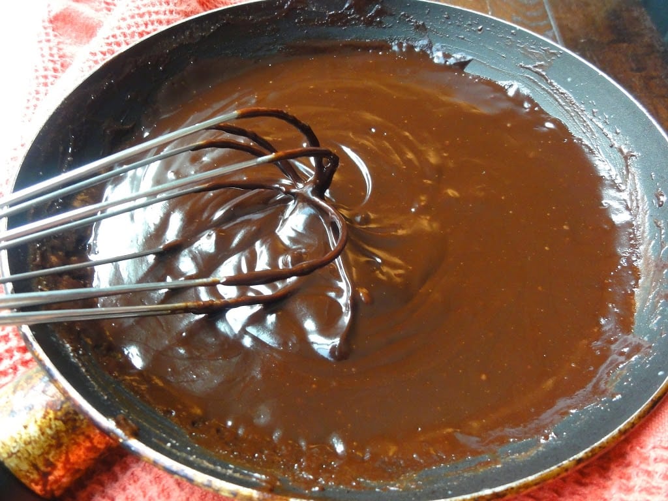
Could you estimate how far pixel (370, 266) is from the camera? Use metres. Around 0.294 m.
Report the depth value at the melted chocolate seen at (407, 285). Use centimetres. Around 29.0 cm.
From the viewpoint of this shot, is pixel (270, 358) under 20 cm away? Nope.
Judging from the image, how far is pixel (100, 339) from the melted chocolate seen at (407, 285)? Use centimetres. Around 10.8 cm.
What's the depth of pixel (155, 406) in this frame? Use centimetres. Around 26.4 cm.
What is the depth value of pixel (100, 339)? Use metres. Around 0.275 m.
